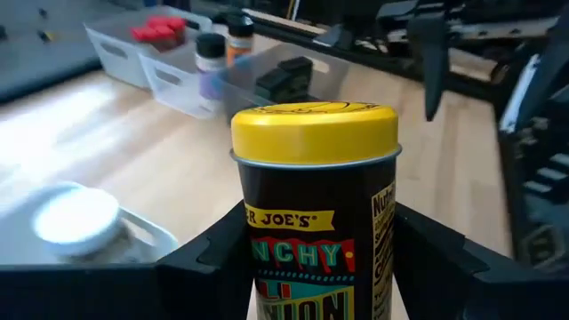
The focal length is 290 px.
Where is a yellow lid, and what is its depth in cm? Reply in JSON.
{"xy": [313, 133], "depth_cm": 6.6}
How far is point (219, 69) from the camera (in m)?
0.423
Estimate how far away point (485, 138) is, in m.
0.532
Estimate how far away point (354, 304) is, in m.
0.079
